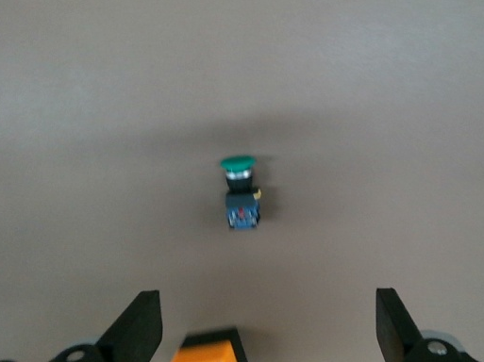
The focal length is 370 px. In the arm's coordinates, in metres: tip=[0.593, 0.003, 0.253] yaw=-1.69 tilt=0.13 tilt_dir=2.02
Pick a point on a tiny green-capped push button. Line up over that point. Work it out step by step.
Tiny green-capped push button: pixel (237, 164)
Where the gripper would land: (306, 171)
Error right in the picture ~ -0.075 m
Error up in the picture ~ 0.012 m
Picture right, in the arm's axes = (cos(yaw), sin(yaw)) = (cos(-1.69), sin(-1.69)) = (-0.119, -0.993)
Picture up, in the arm's axes = (-sin(yaw), cos(yaw)) = (0.993, -0.119)
Move = error right * picture right + error up * picture up = -0.075 * (-0.119, -0.993) + 0.012 * (0.993, -0.119) = (0.021, 0.073) m
Goal = tip + move = (0.593, 0.003) + (0.021, 0.073) = (0.614, 0.076) m
Length of the move = sqrt(0.021**2 + 0.073**2) = 0.076 m
Lined up already (within 0.02 m)? 0.076 >= 0.02, so no
